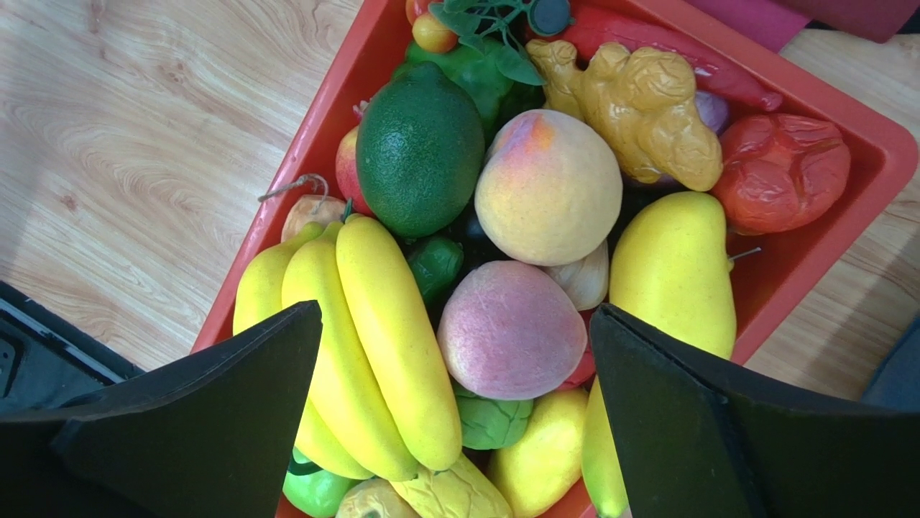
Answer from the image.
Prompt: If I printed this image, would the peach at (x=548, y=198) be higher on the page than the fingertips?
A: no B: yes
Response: B

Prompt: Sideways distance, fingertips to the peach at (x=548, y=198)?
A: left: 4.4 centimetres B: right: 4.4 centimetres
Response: B

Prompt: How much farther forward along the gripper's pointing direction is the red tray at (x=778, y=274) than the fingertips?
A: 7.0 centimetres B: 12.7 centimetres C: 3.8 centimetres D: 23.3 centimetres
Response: A

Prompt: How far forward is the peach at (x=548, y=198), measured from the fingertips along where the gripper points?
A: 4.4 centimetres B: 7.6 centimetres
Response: B

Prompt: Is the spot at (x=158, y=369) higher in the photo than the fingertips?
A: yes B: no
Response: B

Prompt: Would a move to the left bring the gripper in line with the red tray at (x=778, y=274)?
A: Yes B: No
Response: B

